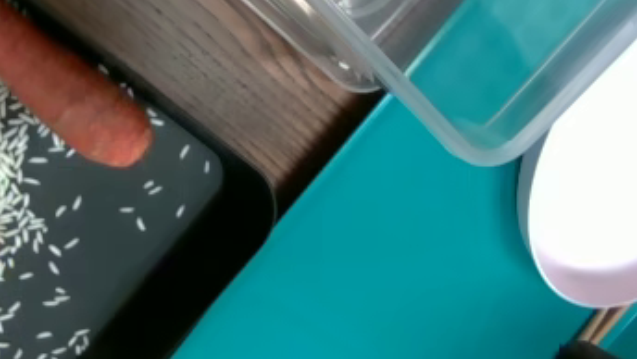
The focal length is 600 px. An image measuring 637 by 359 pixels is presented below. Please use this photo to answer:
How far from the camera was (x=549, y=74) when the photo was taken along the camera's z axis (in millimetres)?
201

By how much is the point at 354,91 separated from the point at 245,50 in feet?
0.191

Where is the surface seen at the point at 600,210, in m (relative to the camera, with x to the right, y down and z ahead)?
(0.168, 0.018, 0.376)

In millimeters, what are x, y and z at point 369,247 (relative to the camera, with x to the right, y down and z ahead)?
(26, 35, 319)

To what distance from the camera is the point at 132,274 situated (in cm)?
26.8

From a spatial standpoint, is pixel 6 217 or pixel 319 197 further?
pixel 319 197

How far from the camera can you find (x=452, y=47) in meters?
0.288

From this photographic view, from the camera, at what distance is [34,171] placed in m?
0.232

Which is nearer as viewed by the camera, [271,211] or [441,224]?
[271,211]

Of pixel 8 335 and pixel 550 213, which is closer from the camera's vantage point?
pixel 8 335

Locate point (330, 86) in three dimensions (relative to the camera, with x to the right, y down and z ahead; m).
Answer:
(0.005, -0.043, 0.277)

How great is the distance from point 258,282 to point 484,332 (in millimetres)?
160

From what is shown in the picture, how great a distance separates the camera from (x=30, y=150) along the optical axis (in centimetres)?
22.8

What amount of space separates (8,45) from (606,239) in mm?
352

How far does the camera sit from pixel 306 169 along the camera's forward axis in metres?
0.289

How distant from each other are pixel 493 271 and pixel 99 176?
23.3cm

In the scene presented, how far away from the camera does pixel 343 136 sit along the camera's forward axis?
29.0 cm

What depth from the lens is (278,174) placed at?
0.284 meters

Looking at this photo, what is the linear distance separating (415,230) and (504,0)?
4.86 inches

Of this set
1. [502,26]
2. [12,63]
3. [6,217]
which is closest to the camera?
[12,63]

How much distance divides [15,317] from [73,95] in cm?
11.1

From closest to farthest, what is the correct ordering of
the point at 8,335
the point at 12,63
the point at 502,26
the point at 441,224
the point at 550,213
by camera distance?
the point at 12,63 → the point at 8,335 → the point at 502,26 → the point at 441,224 → the point at 550,213

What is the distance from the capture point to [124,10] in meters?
0.226
